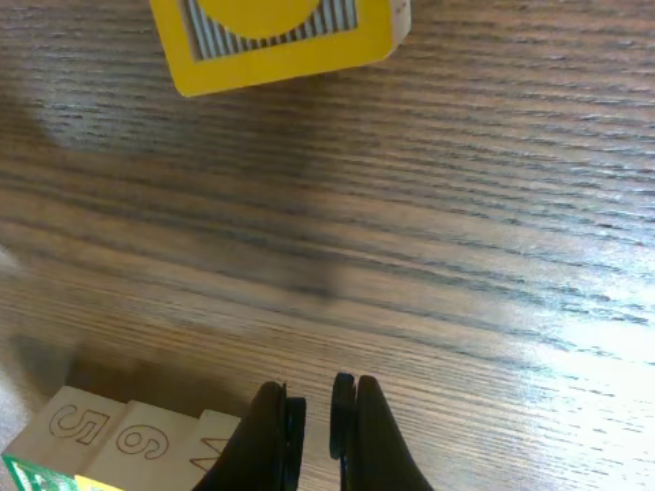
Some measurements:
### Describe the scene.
A two-fingered gripper is held over a dark wood-grain table. A yellow-bordered block with a round shape and stripes is partly visible at the top, and a row of pale blocks with outlined characters sits at the lower left. Light reflects off the table on the right.

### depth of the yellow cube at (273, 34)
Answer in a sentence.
That's 2.1 in.

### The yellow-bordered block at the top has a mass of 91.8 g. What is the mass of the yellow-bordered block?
The yellow-bordered block has a mass of 91.8 g.

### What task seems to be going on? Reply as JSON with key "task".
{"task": "handling toy blocks on a table with a gripper"}

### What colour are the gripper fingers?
Black

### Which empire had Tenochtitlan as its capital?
The Aztec Empire

